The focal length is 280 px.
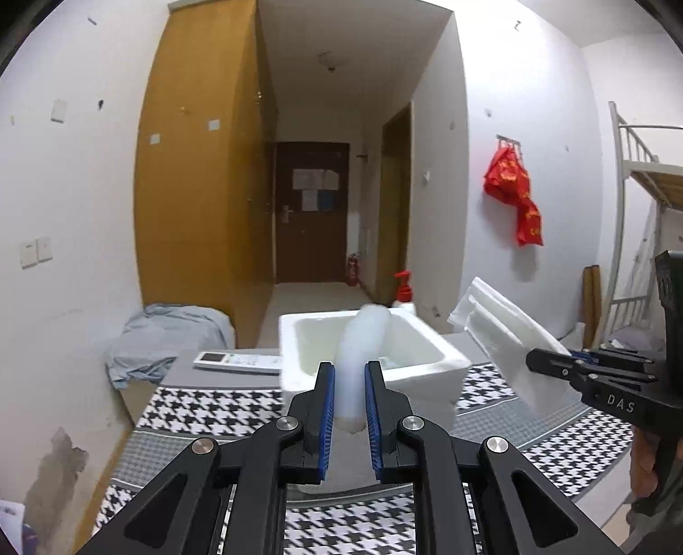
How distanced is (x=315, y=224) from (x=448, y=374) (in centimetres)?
380.2

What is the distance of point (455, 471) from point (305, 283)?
3998 millimetres

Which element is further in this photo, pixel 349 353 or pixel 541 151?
pixel 541 151

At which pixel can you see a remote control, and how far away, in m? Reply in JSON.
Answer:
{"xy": [238, 362], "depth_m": 0.502}

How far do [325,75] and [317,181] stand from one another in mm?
1586

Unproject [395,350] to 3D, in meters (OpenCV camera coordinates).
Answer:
(0.075, 0.102, 0.374)

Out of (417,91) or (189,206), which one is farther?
(417,91)

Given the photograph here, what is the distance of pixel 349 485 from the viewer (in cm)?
24.3

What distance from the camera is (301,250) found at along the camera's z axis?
12.985 ft

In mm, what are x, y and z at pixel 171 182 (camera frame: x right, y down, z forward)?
(-901, -523, 1216)

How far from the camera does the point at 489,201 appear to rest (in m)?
1.394

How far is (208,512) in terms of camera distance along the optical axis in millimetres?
41

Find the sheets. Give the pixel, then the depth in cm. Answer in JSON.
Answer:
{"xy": [503, 336], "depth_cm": 18.4}

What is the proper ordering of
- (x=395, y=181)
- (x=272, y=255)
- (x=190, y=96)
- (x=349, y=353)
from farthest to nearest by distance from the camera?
(x=272, y=255) > (x=395, y=181) > (x=190, y=96) > (x=349, y=353)

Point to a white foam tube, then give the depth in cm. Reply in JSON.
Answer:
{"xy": [362, 345], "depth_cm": 13.2}

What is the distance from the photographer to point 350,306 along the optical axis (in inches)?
122.46

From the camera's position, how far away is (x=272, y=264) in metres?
3.666

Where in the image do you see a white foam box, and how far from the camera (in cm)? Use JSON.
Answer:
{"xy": [436, 371], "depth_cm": 22.8}

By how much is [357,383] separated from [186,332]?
4.168ft

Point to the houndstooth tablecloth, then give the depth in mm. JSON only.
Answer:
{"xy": [211, 408], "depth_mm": 380}

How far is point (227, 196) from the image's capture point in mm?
1292

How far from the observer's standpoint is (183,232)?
1.293m
